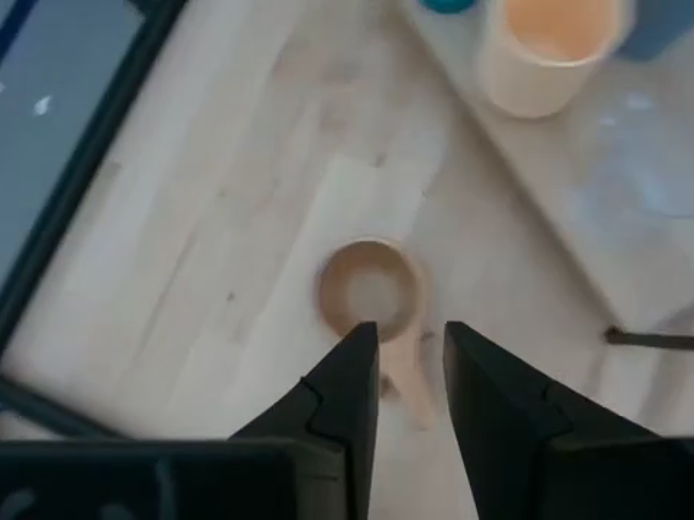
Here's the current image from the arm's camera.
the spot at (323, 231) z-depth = 42.1 cm.
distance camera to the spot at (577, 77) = 30.5 cm.
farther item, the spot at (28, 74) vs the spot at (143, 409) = The spot at (28, 74).
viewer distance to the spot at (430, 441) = 38.2 cm.
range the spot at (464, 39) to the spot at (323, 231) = 20.4 cm.
